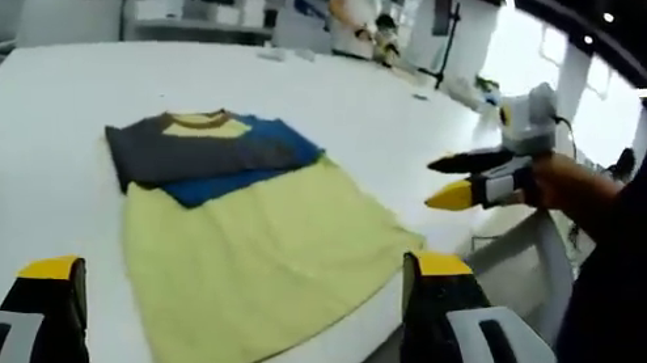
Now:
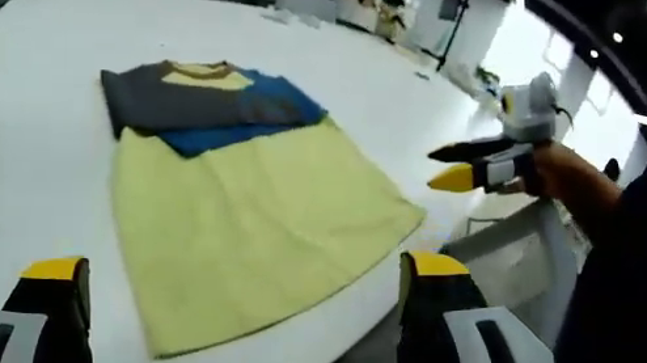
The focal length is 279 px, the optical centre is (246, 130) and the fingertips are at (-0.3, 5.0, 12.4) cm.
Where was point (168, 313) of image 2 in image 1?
[176, 348]
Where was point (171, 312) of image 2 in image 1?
[179, 346]
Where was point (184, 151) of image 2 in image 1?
[186, 201]
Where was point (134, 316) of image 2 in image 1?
[145, 350]
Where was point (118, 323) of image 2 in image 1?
[129, 355]
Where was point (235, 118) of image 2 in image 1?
[234, 165]
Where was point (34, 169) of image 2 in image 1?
[48, 223]
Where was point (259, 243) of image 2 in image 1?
[261, 282]
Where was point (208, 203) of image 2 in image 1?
[212, 250]
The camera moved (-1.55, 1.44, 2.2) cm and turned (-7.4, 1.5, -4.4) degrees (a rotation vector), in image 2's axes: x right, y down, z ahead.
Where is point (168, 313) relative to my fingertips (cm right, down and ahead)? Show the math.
Match in image 1: (176, 348)
Lens distortion: too large to triangulate
Estimated depth ≈ 16.3 cm
Right of the camera ≈ -5.6 cm
Down from the camera ≈ 13.1 cm
From the fingertips = (right, down, depth) - fingertips = (-5.6, 13.1, 16.3) - (-0.3, 5.0, 12.4) = (-5.3, 8.1, 3.9) cm
Would the fingertips close on that exact spot? no
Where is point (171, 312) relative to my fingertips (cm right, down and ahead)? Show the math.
Match in image 1: (179, 346)
Lens distortion: too large to triangulate
Estimated depth ≈ 16.5 cm
Right of the camera ≈ -5.4 cm
Down from the camera ≈ 13.1 cm
From the fingertips = (right, down, depth) - fingertips = (-5.4, 13.1, 16.5) - (-0.3, 5.0, 12.4) = (-5.1, 8.1, 4.1) cm
Would the fingertips close on that exact spot? no
